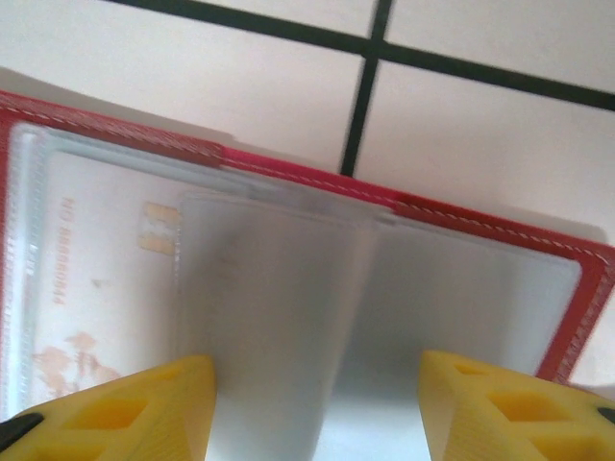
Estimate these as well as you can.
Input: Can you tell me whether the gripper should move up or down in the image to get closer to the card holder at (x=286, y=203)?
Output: Up.
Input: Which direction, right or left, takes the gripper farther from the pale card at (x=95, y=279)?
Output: Right.
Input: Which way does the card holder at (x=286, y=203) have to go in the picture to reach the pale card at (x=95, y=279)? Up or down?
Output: Down.
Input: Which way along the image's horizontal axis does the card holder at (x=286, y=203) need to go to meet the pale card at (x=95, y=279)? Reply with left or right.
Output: Left.
